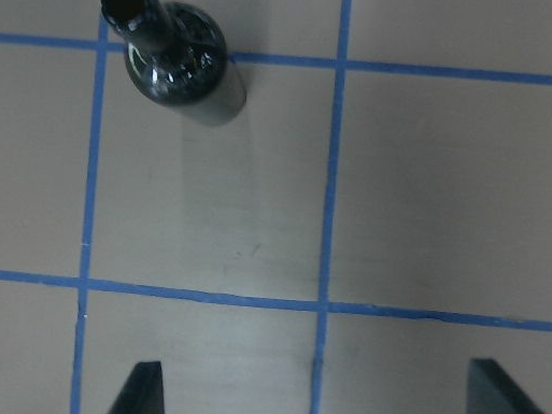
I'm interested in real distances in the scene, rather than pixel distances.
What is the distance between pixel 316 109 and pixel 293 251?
0.470 feet

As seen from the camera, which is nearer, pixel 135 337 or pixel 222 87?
pixel 222 87

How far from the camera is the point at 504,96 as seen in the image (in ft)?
1.587

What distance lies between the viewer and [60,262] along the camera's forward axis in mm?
506

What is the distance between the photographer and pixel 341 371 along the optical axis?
19.75 inches

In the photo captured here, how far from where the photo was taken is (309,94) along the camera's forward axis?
49.0 centimetres

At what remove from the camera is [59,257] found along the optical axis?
1.661 ft

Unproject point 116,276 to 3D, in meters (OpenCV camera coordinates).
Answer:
(-0.161, 0.071, 0.505)

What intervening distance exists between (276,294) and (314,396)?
0.357 feet

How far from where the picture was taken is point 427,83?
19.12 inches

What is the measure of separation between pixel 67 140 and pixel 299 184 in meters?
0.239

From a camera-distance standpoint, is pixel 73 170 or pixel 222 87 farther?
pixel 73 170

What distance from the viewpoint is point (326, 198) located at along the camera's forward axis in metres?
0.494

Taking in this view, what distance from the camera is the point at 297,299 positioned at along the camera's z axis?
50.0cm

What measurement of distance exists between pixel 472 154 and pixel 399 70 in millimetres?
109

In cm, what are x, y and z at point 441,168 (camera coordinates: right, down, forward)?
(16.3, -3.8, 48.9)

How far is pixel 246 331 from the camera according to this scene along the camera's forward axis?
503 mm

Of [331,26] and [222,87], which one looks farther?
[331,26]

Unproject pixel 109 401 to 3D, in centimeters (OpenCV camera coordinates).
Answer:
(-16.9, 19.8, 51.1)

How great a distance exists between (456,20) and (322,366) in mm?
366

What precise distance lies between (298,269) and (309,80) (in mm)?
189
